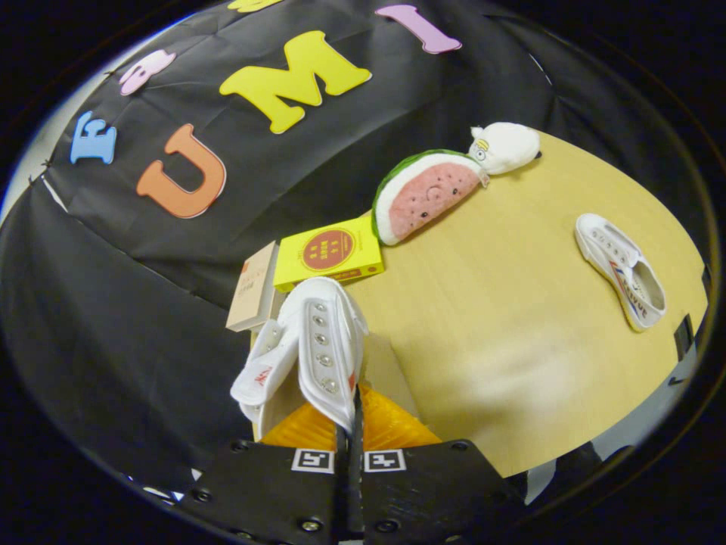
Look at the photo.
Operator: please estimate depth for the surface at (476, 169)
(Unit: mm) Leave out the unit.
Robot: 450
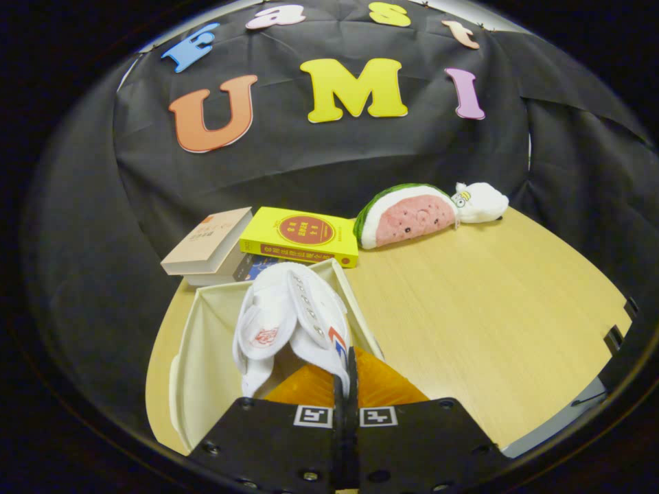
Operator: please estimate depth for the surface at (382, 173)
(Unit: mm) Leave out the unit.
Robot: 701
